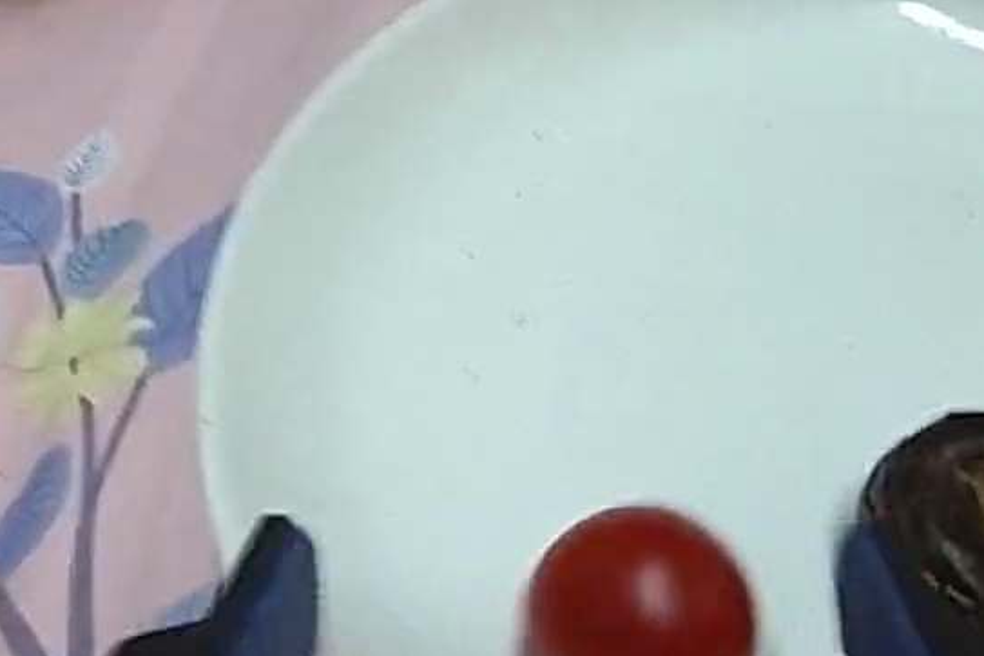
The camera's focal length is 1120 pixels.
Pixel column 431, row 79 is 3 centimetres above the table.
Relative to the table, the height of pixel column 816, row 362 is 0 centimetres.
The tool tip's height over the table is 5 centimetres.
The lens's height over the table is 16 centimetres.
